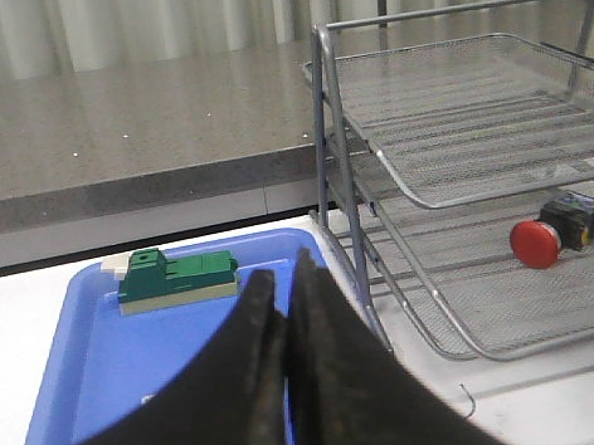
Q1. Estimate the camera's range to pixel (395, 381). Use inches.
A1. approximately 3.2 inches

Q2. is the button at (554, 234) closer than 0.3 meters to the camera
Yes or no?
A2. no

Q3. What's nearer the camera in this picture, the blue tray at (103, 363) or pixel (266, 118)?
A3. the blue tray at (103, 363)

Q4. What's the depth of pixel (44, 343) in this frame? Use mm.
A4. approximately 605 millimeters

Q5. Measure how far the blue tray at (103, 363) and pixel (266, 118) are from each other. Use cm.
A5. approximately 40.6 centimeters

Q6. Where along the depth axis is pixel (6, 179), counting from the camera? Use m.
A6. approximately 0.739 meters

